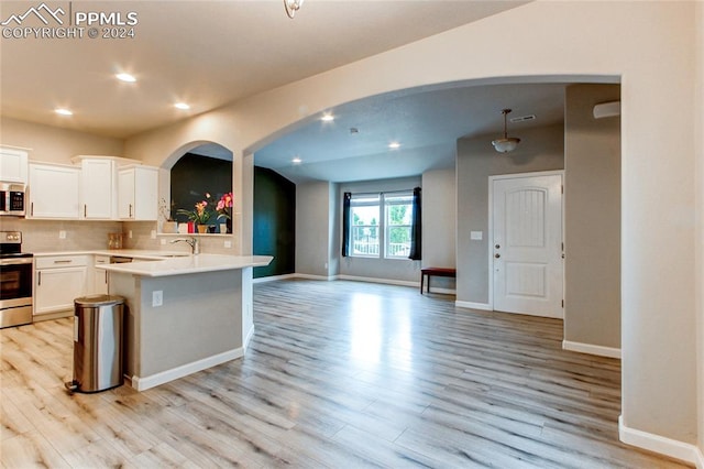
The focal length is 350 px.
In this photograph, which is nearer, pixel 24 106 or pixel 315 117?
pixel 315 117

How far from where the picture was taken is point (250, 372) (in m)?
3.08

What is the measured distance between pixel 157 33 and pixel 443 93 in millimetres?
2789

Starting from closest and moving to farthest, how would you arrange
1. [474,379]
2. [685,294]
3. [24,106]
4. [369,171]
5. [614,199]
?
[685,294] → [474,379] → [614,199] → [24,106] → [369,171]

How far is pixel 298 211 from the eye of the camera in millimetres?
9586

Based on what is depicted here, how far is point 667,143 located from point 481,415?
201 centimetres

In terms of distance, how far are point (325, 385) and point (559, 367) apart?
2204 mm

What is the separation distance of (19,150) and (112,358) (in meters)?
3.62

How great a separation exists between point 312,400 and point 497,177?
4437 mm

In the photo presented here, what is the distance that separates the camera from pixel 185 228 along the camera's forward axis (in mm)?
4871

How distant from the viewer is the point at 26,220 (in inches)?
194

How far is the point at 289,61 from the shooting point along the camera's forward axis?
319 centimetres

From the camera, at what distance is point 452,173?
7383 millimetres

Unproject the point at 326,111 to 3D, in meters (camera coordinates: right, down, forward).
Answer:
(-0.26, -1.21, 3.44)

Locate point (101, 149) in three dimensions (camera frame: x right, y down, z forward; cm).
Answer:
(-413, -141, 575)

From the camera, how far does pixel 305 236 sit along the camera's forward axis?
31.1 feet

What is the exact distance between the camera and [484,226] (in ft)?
18.5

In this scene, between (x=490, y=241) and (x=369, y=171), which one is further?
(x=369, y=171)

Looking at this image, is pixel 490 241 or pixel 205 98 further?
pixel 490 241

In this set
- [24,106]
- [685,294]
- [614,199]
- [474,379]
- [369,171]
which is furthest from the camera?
[369,171]

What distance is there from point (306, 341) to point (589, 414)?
264 centimetres

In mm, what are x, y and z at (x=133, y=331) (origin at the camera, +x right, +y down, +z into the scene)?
(-1777, 792, 2834)

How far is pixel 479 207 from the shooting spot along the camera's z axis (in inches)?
224
